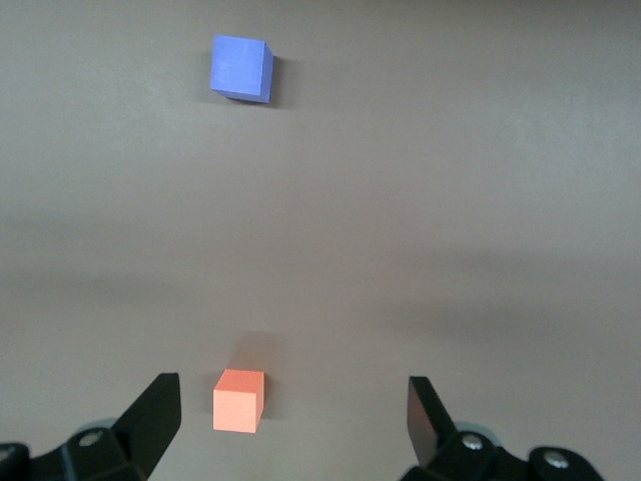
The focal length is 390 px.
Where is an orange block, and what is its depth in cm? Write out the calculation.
Pixel: (238, 391)
Endpoints: (214, 399), (264, 403)
Size in pixels = √((264 − 214)² + (403 − 399)²) = 50 px
Real size ≈ 7.3 cm
Depth = focal length × real size / size in pixels = 390 × 7.3 / 50 = 56.9 cm
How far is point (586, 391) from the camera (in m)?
0.57
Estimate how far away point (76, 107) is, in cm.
51.5
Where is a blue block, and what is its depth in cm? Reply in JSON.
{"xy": [241, 60], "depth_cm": 43.8}
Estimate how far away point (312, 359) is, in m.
0.58
